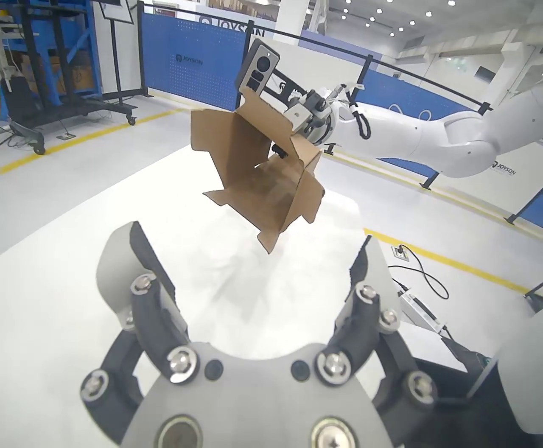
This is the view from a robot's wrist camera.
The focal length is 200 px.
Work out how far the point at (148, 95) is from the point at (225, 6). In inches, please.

~96.0in

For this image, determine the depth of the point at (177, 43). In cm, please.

~252.9cm

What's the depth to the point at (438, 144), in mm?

~370mm

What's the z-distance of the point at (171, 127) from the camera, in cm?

~234.9cm

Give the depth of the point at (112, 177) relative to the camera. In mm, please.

~1410mm

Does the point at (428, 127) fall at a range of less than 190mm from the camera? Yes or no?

no

